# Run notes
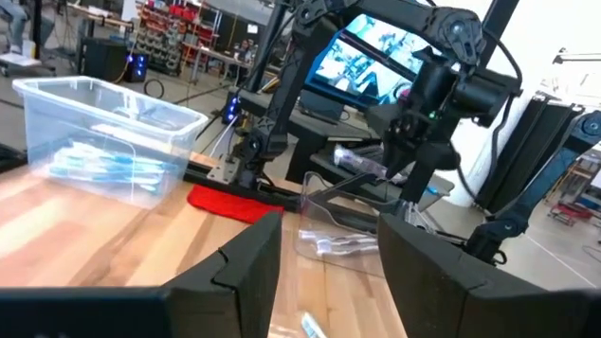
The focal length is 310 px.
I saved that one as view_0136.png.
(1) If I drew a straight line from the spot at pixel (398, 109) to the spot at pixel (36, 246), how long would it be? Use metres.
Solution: 0.53 metres
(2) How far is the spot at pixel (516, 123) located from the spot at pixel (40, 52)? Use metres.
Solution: 5.85 metres
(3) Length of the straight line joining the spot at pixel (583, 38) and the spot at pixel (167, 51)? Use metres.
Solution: 5.73 metres
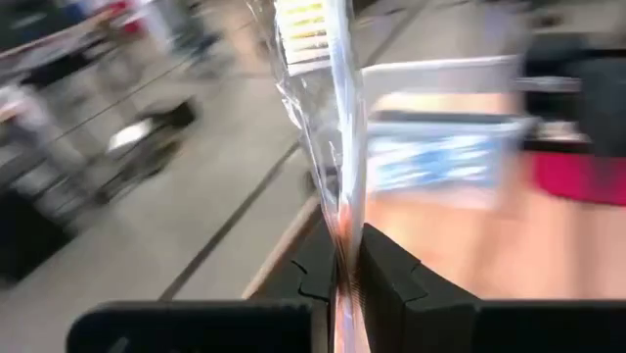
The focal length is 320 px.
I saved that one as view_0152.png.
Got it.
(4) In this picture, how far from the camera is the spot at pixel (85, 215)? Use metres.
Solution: 2.40 metres
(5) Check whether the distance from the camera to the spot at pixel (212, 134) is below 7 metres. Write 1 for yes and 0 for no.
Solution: 1
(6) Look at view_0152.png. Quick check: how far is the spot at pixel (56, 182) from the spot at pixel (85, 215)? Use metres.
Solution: 0.32 metres
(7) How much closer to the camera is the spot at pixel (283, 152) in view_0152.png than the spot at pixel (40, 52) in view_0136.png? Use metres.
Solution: 1.24 metres
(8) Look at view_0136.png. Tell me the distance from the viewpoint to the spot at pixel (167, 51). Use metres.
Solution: 4.90 metres
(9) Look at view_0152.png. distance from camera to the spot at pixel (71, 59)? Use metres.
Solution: 2.53 metres
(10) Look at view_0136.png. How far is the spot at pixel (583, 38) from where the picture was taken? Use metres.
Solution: 3.73 metres
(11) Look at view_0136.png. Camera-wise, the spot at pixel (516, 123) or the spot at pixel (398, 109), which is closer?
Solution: The spot at pixel (398, 109)
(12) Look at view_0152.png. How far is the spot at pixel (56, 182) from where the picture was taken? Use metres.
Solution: 2.35 metres
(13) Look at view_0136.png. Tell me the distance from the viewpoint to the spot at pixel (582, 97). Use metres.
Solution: 3.98 metres
